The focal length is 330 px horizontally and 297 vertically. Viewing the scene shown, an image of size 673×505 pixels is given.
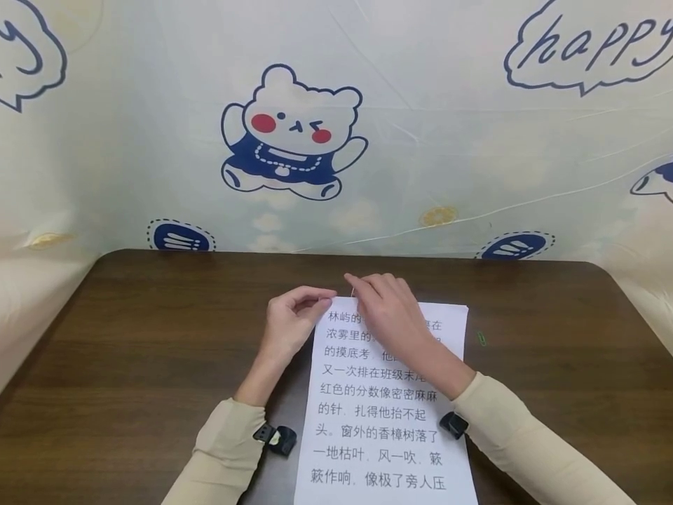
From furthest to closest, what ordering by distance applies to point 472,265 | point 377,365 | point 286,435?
1. point 472,265
2. point 377,365
3. point 286,435

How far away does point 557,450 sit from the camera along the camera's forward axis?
0.313 m

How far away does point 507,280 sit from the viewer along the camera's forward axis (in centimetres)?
64.7

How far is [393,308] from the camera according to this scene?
1.340 feet

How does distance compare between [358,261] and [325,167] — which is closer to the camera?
[325,167]

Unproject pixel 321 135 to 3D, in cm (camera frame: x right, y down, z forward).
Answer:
(-1.9, -16.5, 41.8)

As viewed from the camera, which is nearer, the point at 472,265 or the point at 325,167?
the point at 325,167

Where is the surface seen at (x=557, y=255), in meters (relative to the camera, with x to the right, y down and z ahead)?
(0.455, 0.006, 0.661)

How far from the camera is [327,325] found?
18.50 inches

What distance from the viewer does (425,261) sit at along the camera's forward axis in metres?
0.675

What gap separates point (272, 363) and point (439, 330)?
23.3cm

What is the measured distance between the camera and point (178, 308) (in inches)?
22.15

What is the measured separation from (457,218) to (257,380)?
1.352 ft

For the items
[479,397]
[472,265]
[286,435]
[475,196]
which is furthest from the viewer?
[472,265]

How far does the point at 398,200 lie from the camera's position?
0.519m

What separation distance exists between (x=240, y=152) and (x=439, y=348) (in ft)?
1.255

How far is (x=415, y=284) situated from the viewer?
24.79 inches

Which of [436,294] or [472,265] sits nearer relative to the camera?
[436,294]

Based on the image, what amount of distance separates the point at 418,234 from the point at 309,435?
391 millimetres

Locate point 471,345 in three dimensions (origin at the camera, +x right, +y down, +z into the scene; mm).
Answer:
(219, 167, 528)

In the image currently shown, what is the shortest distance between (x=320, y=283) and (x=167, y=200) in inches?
11.57

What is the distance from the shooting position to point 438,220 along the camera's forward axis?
22.03 inches

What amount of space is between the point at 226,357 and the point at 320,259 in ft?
0.852
